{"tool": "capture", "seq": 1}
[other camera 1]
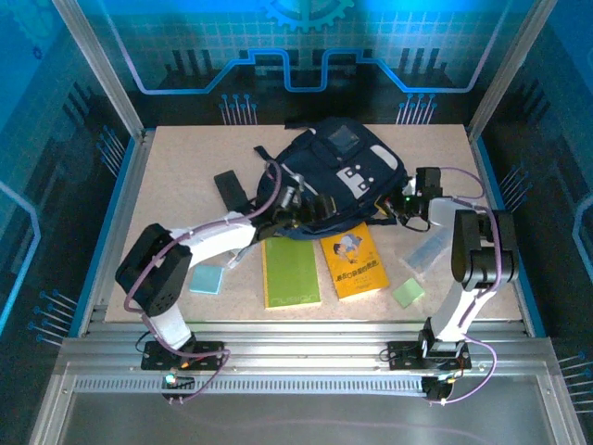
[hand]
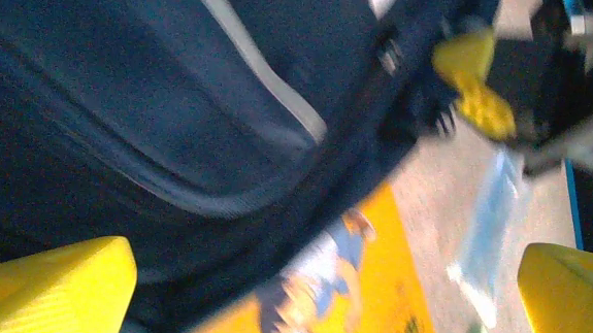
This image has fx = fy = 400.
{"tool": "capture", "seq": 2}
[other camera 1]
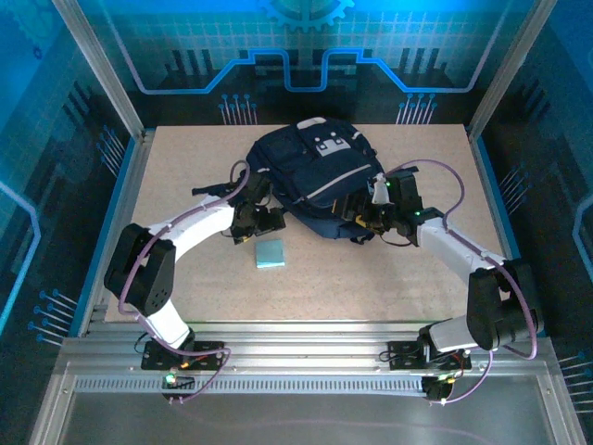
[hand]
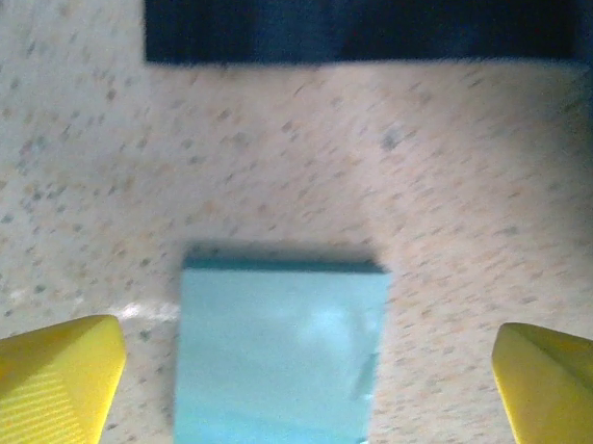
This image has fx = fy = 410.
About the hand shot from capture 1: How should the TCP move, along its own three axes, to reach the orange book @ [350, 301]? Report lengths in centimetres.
Right: 1.6cm / down: 13.2cm / forward: 9.3cm.
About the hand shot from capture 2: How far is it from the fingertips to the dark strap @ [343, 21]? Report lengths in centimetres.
10.2cm.
